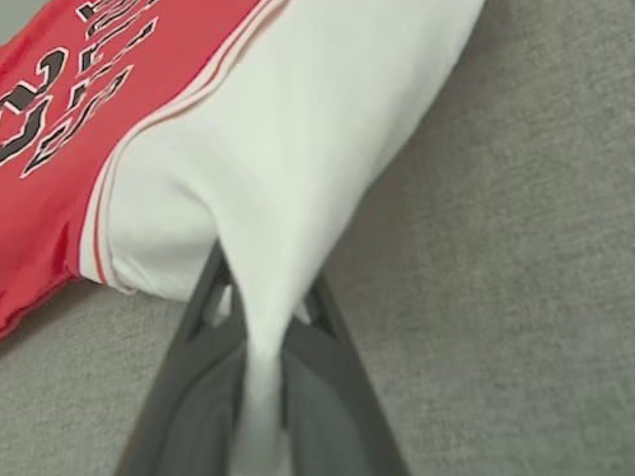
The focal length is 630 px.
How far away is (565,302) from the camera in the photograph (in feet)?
0.43

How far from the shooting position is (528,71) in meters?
0.15

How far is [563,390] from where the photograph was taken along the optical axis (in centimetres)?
12.6

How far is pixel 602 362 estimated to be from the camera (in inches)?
4.88

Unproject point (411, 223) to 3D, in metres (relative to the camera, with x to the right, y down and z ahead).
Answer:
(0.022, -0.004, 0.156)

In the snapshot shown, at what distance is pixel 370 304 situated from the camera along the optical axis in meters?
0.15

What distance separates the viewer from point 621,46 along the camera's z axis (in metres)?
0.14

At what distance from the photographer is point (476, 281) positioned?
0.14 meters

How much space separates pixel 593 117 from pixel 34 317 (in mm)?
199

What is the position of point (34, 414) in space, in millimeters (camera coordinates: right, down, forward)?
(-97, 61, 211)

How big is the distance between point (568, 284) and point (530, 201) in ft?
0.07

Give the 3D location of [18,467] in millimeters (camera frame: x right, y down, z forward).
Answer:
(-100, 78, 205)

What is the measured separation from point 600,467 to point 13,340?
0.669 ft

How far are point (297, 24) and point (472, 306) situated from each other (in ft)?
0.24

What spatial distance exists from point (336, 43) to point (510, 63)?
0.167 feet

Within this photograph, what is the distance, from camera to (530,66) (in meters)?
0.15

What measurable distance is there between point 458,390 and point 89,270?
0.336ft

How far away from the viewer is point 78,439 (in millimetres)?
194
